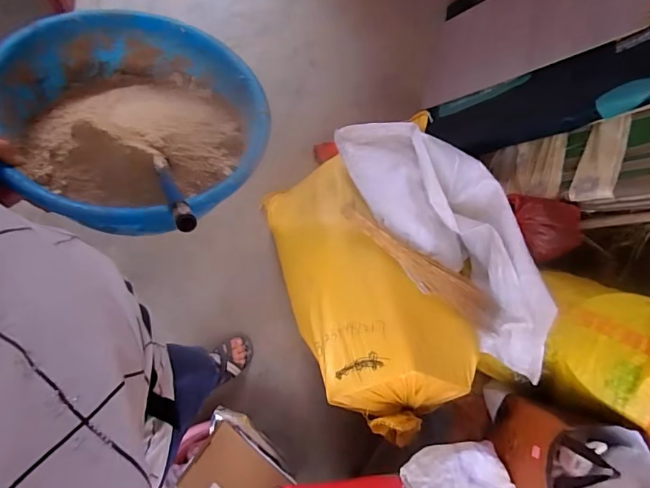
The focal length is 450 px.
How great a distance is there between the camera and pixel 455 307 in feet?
3.83

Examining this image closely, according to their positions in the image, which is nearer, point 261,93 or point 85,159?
point 85,159

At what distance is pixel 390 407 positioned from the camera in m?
1.18

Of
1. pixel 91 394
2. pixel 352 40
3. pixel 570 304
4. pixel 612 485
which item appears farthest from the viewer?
pixel 352 40

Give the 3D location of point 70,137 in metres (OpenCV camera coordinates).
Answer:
(-0.340, -0.142, 0.592)

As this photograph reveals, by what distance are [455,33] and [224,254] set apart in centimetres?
122.9

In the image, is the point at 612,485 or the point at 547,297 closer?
the point at 612,485

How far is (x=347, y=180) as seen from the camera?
1183 mm

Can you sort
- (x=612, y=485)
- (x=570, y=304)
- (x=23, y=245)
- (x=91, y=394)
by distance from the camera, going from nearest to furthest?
1. (x=91, y=394)
2. (x=23, y=245)
3. (x=612, y=485)
4. (x=570, y=304)

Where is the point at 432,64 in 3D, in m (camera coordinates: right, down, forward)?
(0.444, -0.746, 1.885)

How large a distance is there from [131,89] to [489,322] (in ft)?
3.11

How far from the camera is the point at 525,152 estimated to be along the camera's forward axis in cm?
137.7

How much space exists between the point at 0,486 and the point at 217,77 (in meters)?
0.63

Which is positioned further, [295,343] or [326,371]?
[295,343]

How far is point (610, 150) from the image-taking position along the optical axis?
1199 mm

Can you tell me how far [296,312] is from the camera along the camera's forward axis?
4.170 ft

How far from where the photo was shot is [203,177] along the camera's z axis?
66.1 cm

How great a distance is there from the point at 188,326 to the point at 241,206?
1.392 feet

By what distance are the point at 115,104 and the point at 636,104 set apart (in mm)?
1126

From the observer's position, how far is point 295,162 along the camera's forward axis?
1.53m

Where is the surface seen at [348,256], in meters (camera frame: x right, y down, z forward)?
(0.059, 0.030, 1.133)

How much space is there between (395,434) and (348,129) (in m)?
0.80

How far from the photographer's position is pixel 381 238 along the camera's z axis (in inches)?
44.56
